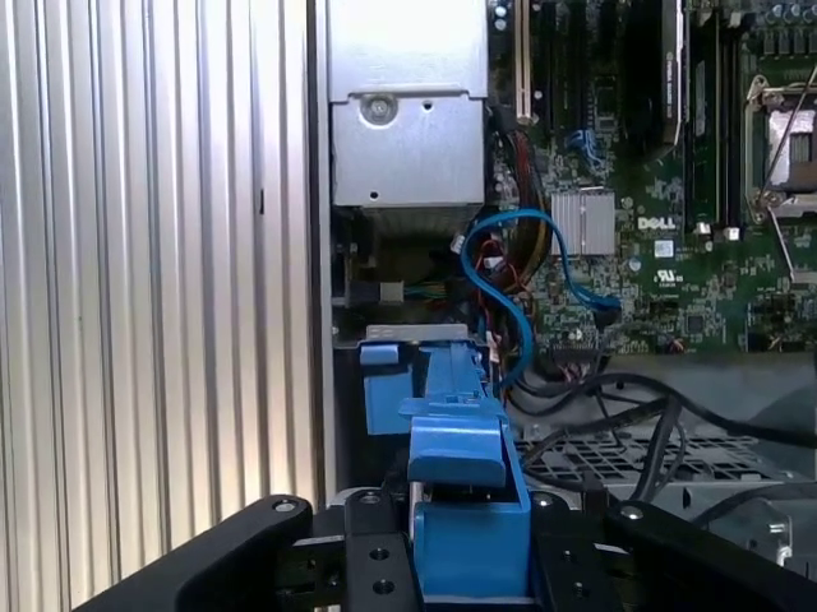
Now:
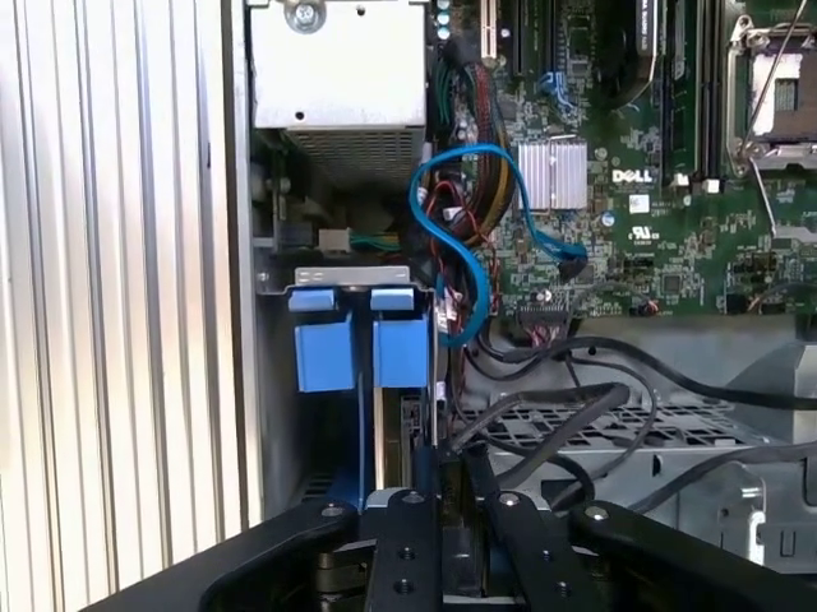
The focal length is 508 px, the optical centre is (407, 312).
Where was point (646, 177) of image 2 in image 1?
[670, 225]
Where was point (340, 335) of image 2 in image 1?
[403, 385]
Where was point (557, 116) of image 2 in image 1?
[586, 168]
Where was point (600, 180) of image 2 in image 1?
[626, 227]
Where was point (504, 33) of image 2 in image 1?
[538, 95]
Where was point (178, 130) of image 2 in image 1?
[234, 181]
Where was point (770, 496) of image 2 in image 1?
[796, 530]
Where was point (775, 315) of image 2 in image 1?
[795, 353]
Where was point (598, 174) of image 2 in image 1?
[624, 221]
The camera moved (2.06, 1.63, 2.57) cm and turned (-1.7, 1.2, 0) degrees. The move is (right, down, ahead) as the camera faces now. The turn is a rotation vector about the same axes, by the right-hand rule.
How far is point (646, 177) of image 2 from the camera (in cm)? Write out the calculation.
Match in image 1: (670, 225)
Lens distortion: small
Corrected for the turn = (670, 225) rotated by (1.7, -1.2, 0) degrees = (658, 210)
Shift in y = 210 - 177 = 33 px
Pixels from centre = 210 - 312 = -102 px
Depth = (focal length · move down - pixels from centre · move ahead) / shift = (508 · 1.63 - (-102) · 2.57) / 33 = (828.04 - (-262.14)) / 33 = 1090.18 / 33 = 33.0 cm
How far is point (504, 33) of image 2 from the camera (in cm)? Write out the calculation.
Match in image 1: (538, 95)
Lens distortion: small
Corrected for the turn = (538, 95) rotated by (1.7, -1.2, 0) degrees = (528, 78)
Shift in y = 78 - 33 = 45 px
Pixels from centre = 78 - 312 = -234 px
Depth = (focal length · move down - pixels from centre · move ahead) / shift = (508 · 1.63 - (-234) · 2.57) / 45 = (828.04 - (-601.38)) / 45 = 1429.42 / 45 = 31.8 cm
